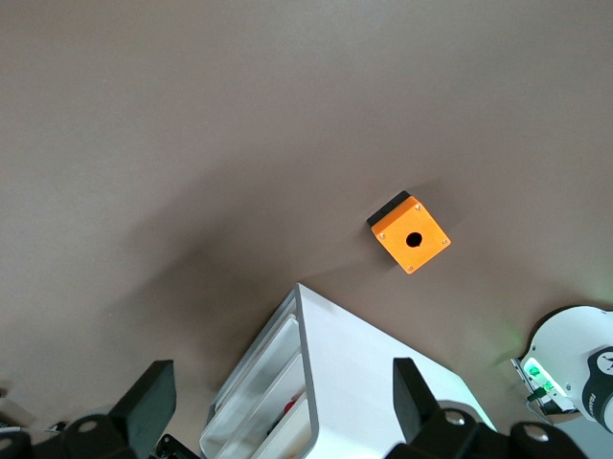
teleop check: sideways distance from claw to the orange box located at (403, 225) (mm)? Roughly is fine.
right by 136 mm
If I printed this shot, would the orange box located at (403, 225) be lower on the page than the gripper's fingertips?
no
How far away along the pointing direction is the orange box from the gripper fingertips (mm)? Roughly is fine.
approx. 319 mm
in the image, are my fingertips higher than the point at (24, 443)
yes
